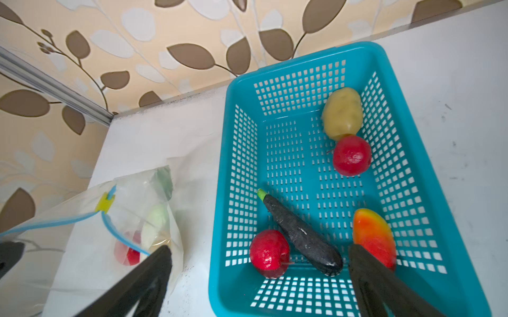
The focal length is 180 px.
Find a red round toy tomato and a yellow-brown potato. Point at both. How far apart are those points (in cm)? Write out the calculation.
Red round toy tomato: pixel (353, 152), depth ≈ 26.9 cm
Yellow-brown potato: pixel (343, 115), depth ≈ 30.2 cm
Difference in the image plane ≈ 6.0 cm
Depth difference = 30.2 − 26.9 = 3.3 cm
Total distance = √(difference in the image plane² + depth difference²) = √(6.0² + 3.3²) = 6.8 cm
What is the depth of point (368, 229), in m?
0.240
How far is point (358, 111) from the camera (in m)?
0.300
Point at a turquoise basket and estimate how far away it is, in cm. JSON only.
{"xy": [276, 156], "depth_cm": 36.8}
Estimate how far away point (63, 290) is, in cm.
41.3
